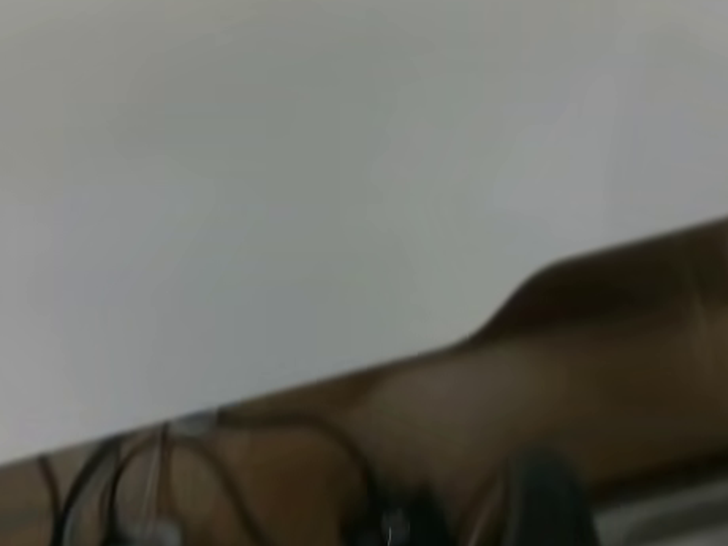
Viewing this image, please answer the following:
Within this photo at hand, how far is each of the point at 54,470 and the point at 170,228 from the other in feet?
2.811

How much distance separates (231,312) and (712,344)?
93.2cm

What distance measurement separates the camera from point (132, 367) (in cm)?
43.6

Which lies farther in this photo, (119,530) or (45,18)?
(119,530)

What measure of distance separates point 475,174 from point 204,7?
0.148m

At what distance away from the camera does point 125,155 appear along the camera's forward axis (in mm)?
449

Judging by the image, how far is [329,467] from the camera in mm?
1202

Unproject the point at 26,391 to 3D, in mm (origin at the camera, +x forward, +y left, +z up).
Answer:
(434, 150, -53)

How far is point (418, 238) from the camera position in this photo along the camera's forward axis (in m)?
0.443

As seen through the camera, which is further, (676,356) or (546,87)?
(676,356)

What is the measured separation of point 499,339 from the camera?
1219mm

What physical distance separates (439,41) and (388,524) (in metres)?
0.852

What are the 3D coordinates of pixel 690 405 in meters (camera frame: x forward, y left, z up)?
(1.214, -0.410, -0.167)

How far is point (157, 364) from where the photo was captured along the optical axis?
43.6 centimetres

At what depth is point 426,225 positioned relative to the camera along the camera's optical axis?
17.45 inches

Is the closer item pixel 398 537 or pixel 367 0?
pixel 367 0

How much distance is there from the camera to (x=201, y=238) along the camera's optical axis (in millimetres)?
444

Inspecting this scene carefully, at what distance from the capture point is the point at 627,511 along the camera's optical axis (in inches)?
45.34

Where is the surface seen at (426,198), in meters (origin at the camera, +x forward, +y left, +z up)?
(0.445, -0.029, 0.034)

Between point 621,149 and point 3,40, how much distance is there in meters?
0.289

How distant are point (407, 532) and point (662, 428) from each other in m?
0.344
